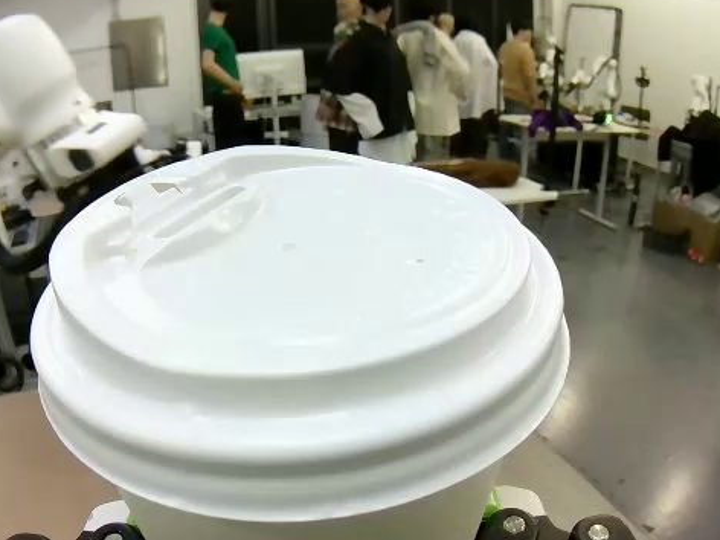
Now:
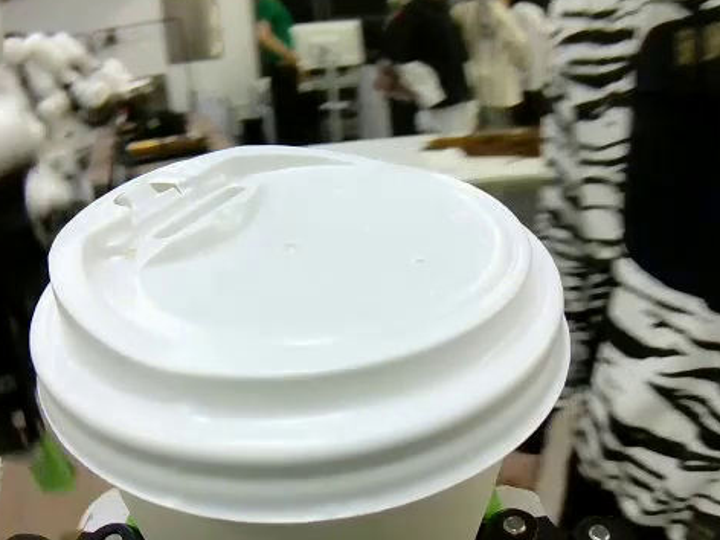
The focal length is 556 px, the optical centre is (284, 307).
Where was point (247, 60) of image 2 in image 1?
[192, 88]
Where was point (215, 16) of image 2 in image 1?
[162, 43]
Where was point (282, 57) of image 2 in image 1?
[226, 85]
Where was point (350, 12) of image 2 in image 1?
[293, 42]
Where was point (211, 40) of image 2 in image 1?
[157, 68]
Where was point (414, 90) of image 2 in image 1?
[355, 121]
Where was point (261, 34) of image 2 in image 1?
[206, 62]
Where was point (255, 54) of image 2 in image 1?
[199, 82]
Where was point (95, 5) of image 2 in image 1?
hidden
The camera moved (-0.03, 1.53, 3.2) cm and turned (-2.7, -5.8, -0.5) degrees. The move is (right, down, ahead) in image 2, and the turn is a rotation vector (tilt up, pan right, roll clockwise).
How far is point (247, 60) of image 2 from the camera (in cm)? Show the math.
Match in image 1: (192, 88)
Lens distortion: too large to triangulate
Depth ≈ 599.0 cm
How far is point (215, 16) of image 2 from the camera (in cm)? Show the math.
Match in image 1: (162, 43)
Lens distortion: too large to triangulate
Depth ≈ 568.5 cm
